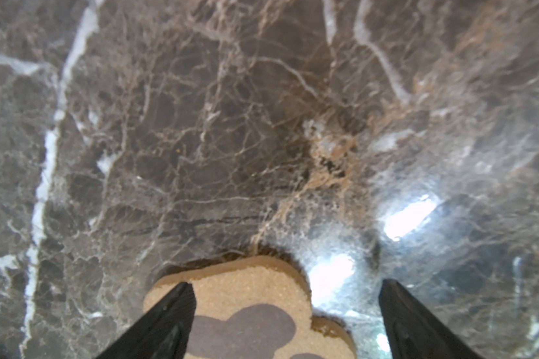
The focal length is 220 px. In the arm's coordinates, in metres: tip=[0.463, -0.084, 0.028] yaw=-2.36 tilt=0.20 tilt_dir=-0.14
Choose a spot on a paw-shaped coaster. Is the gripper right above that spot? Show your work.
Paw-shaped coaster: pixel (254, 325)
Going straight down, the gripper lands at: (287, 279)
Offset right in the image ≈ -0.017 m
Offset up in the image ≈ -0.030 m
Image right, in the arm's axes = (cos(yaw), sin(yaw)) = (cos(-2.36), sin(-2.36)) = (-0.710, -0.704)
Image up, in the arm's axes = (-sin(yaw), cos(yaw)) = (0.704, -0.710)
Move = offset right × image right + offset up × image up = -0.017 × (-0.710, -0.704) + (-0.030) × (0.704, -0.710) = (-0.009, 0.033) m
Target = tip + move = (0.463, -0.084) + (-0.009, 0.033) = (0.454, -0.051) m
Distance to move = √((-0.009)² + 0.033²) = 0.034 m
Lined up (within 0.02 m)? 0.034 ≥ 0.02, so no
